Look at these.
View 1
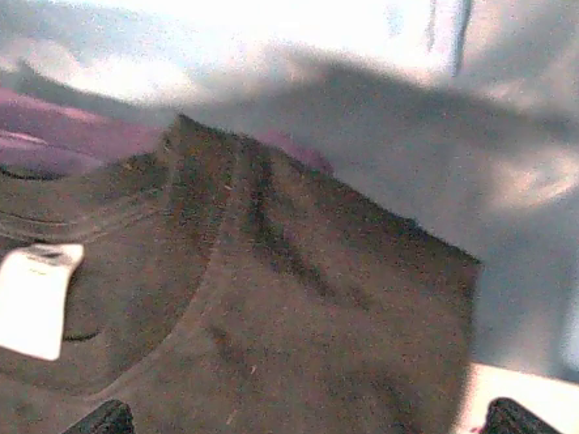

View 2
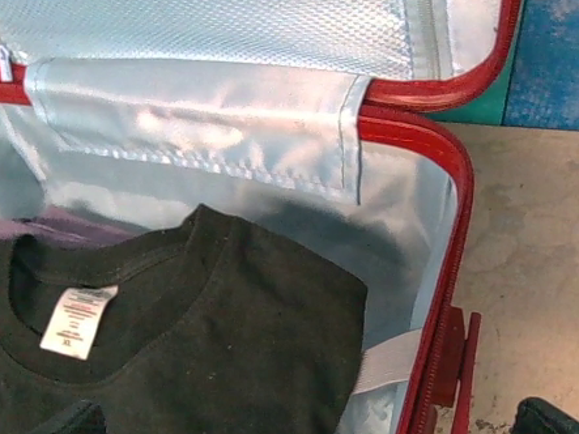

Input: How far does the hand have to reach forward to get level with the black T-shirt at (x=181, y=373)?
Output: 13.3 cm.
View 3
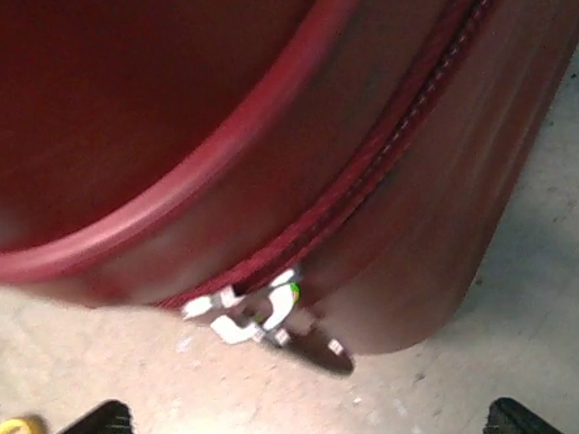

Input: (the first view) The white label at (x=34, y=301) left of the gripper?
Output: Yes.
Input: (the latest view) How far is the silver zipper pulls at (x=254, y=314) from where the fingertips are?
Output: 4.0 cm.
